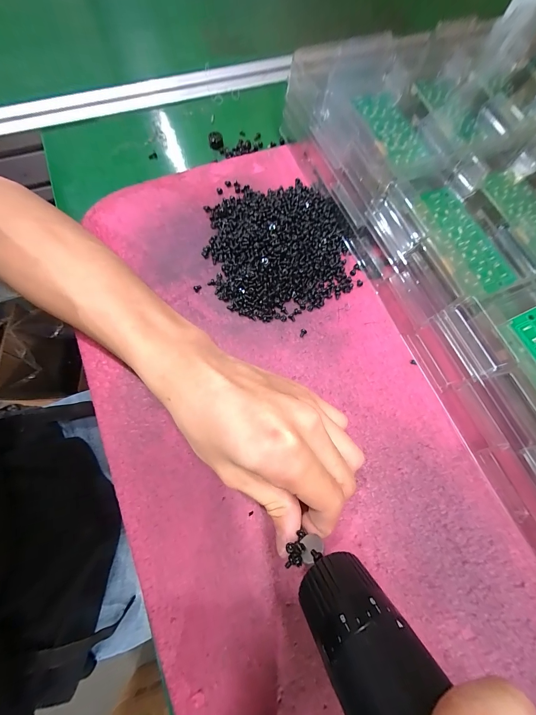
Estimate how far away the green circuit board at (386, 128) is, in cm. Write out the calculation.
Opposite edges: (369, 94), (411, 163)
Real size ≈ 7.0 cm
Apparent size = √((411 - 369)² + (163 - 94)²) = 81 px
Focal length ≈ 290 px
Depth = focal length · real size / apparent size = 290 · 7.0 / 81 = 25.1 cm
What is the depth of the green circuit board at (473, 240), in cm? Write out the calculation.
Opposite edges: (425, 191), (502, 289)
Real size ≈ 9.5 cm
Apparent size = √((502 - 425)² + (289 - 191)²) = 125 px
Depth = focal length · real size / apparent size = 290 · 9.5 / 125 = 22.0 cm
